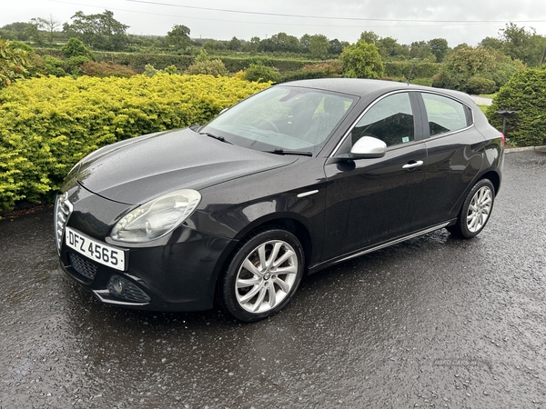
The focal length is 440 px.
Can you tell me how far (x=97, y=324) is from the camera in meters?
2.90

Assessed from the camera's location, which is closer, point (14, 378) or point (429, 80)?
point (14, 378)

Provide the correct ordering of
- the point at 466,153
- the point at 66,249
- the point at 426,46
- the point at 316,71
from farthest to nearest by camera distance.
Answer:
the point at 426,46
the point at 316,71
the point at 466,153
the point at 66,249

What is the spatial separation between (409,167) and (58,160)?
3.65m

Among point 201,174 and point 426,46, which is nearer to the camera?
point 201,174

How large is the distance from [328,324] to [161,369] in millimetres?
1188

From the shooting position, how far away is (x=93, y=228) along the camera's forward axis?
267 centimetres

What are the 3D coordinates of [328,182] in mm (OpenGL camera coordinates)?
(403, 161, -3148)

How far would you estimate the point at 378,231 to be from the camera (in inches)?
144

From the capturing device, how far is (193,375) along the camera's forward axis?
2525mm

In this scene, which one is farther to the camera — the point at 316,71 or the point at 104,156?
the point at 316,71

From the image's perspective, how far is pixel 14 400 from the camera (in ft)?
7.45

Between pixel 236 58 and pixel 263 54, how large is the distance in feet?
59.6

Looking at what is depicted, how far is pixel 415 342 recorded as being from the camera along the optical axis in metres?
2.98

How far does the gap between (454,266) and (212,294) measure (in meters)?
2.52

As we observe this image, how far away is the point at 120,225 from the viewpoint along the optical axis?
261cm

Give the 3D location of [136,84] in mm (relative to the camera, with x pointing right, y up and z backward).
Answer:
(-2058, 1812, -6566)

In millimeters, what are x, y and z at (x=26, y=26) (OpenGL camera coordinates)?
(-38689, 27962, -68688)

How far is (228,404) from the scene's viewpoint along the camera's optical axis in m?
2.35

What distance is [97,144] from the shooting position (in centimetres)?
510

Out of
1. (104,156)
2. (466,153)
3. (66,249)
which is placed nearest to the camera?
(66,249)

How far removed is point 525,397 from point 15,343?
310cm

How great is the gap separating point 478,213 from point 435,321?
6.29 ft
